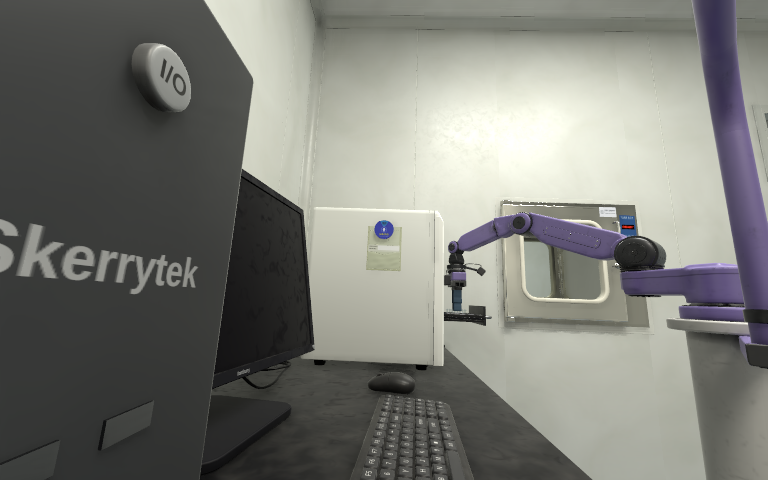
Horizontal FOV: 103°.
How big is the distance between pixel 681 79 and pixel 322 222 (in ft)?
6.974

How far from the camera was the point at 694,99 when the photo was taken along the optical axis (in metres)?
1.672

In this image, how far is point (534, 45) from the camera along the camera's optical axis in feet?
5.786

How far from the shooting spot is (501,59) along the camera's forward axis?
175.2 centimetres

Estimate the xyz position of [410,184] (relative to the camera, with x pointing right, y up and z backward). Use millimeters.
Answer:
(139, 291, -1623)

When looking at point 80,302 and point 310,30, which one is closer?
point 80,302

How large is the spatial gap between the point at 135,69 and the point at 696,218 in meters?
2.194

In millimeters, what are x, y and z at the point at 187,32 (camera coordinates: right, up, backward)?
(-59, 62, -93)

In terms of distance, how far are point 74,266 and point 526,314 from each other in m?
1.598

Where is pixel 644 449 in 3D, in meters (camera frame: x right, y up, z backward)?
(1.144, -0.920, -1.358)

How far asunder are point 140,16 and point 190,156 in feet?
0.115

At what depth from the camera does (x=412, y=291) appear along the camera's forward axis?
3.129ft

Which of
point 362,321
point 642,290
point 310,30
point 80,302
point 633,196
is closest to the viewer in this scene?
point 80,302

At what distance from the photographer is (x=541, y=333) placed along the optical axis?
1.463m

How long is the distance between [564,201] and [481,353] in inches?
34.42

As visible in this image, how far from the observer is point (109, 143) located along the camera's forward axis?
0.069m

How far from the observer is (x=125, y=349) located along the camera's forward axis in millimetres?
75

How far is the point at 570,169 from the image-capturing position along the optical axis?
161.5 centimetres

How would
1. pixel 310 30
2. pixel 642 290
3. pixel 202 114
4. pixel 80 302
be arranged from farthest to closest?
pixel 310 30 → pixel 642 290 → pixel 202 114 → pixel 80 302

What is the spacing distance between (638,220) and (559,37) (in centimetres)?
111.7

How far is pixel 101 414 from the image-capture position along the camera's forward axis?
2.72 inches

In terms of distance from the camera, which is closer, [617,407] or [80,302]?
[80,302]

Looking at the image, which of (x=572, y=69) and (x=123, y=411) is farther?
(x=572, y=69)
